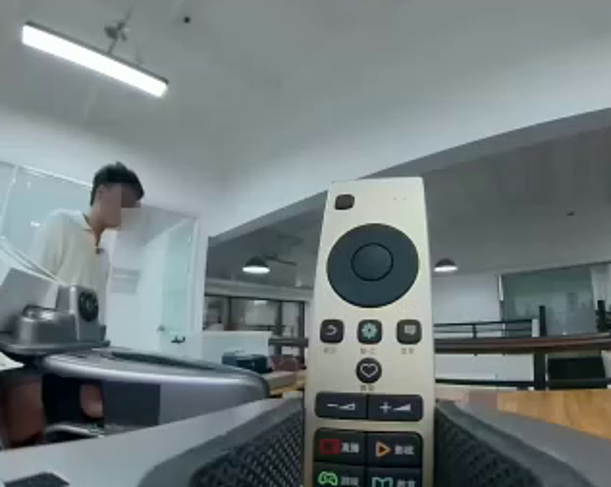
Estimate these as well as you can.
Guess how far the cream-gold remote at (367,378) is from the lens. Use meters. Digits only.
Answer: 0.097
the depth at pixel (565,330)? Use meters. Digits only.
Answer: 4.482
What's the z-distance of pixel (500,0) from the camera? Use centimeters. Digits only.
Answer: 169.2
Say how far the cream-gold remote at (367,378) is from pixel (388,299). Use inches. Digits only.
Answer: 1.2
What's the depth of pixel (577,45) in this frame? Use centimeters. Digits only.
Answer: 121.7
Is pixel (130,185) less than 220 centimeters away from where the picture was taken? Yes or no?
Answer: Yes
